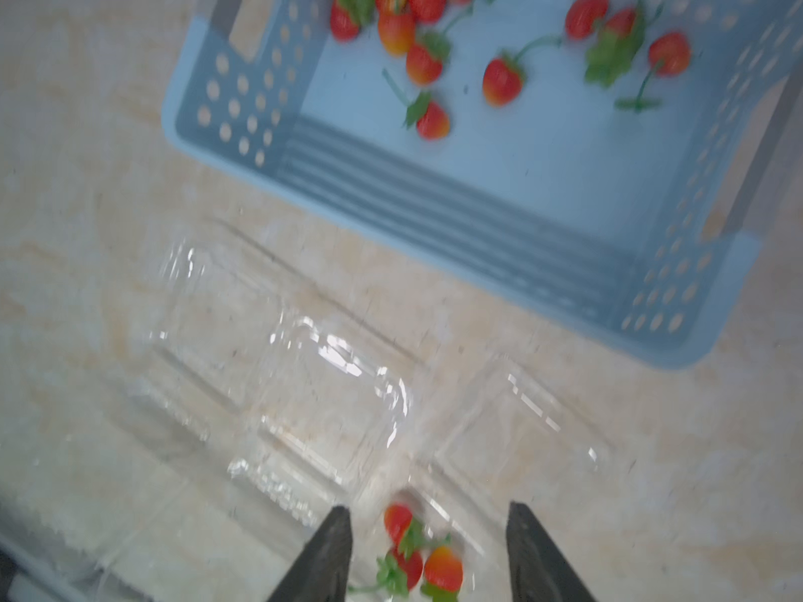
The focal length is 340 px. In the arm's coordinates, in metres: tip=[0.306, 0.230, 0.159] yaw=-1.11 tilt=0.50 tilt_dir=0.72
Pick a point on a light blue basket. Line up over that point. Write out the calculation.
Light blue basket: at (559, 199)
Spot straight below the gripper: (462, 393)
Error right in the image ≈ 0.065 m
Error up in the image ≈ 0.125 m
Image right, in the arm's axes = (cos(yaw), sin(yaw)) = (cos(-1.11), sin(-1.11)) = (0.445, -0.896)
Image up, in the arm's axes = (-sin(yaw), cos(yaw)) = (0.896, 0.445)
Move = error right × image right + error up × image up = 0.065 × (0.445, -0.896) + 0.125 × (0.896, 0.445) = (0.141, -0.003) m
New position = tip + move = (0.306, 0.230) + (0.141, -0.003) = (0.447, 0.227) m
Length of the move = √(0.141² + (-0.003)²) = 0.141 m
Lined up already (within 0.02 m)? 0.141 ≥ 0.02, so no
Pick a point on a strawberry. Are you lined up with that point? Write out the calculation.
Strawberry: at (503, 84)
Spot straight below the gripper: (462, 393)
Error right in the image ≈ 0.027 m
Error up in the image ≈ 0.196 m
Image right, in the arm's axes = (cos(yaw), sin(yaw)) = (cos(-1.11), sin(-1.11)) = (0.445, -0.896)
Image up, in the arm's axes = (-sin(yaw), cos(yaw)) = (0.896, 0.445)
Move = error right × image right + error up × image up = 0.027 × (0.445, -0.896) + 0.196 × (0.896, 0.445) = (0.188, 0.063) m
New position = tip + move = (0.306, 0.230) + (0.188, 0.063) = (0.494, 0.293) m
Length of the move = √(0.188² + 0.063²) = 0.198 m
Lined up (within 0.02 m)? 0.198 ≥ 0.02, so no
